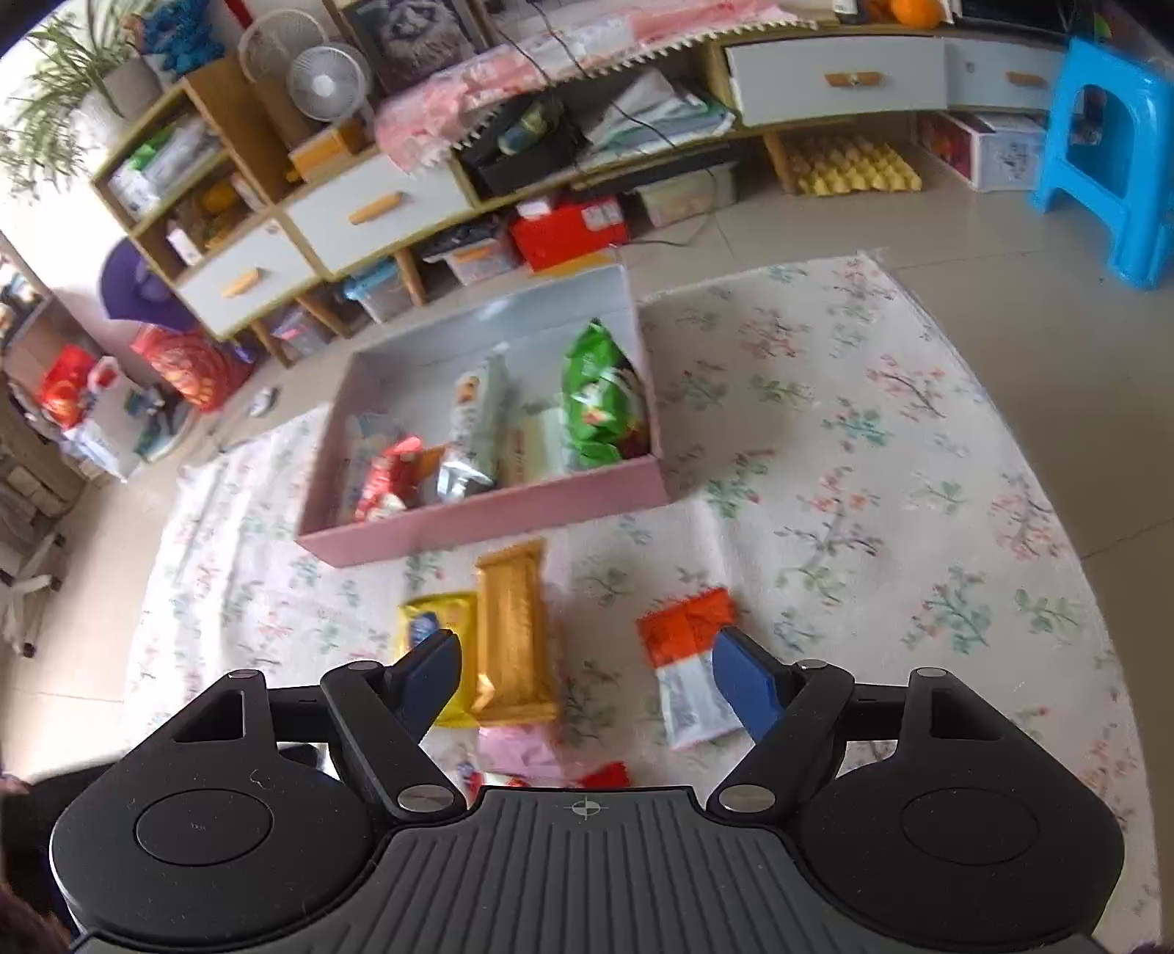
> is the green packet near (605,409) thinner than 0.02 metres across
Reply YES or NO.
NO
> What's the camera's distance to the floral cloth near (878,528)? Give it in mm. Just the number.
254
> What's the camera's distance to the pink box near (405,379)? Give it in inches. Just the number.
17.4
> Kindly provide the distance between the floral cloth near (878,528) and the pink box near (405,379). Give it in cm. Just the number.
37.8
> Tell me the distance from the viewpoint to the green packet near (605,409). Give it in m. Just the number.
0.287
